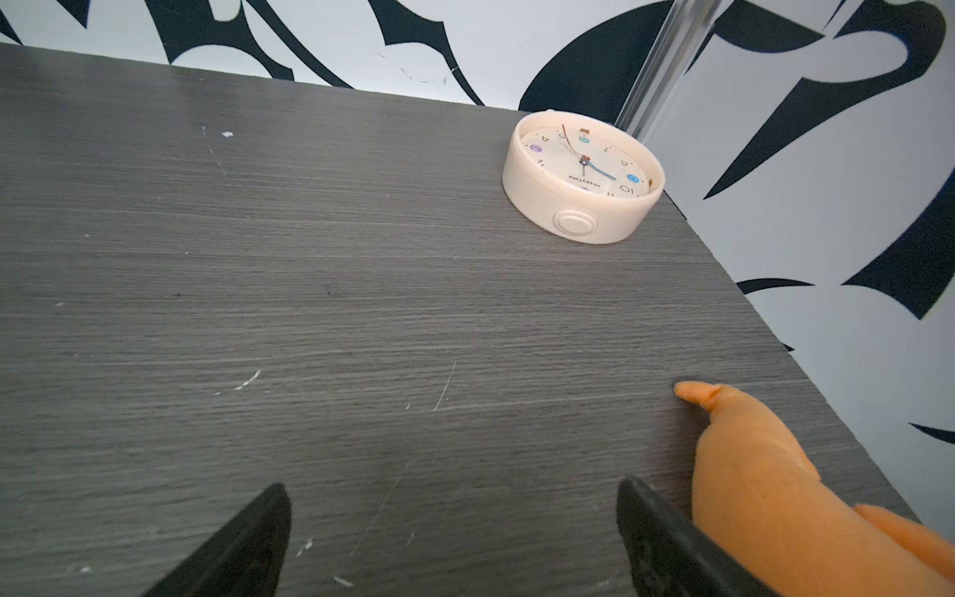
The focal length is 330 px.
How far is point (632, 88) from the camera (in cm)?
41.9
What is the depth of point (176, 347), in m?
0.160
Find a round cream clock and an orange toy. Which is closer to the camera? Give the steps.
Round cream clock: pixel (582, 175), depth: about 26.6 cm
Orange toy: pixel (817, 548), depth: about 10.7 cm
Comparison: 10.7 < 26.6
Answer: orange toy
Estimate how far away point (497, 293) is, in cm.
21.7
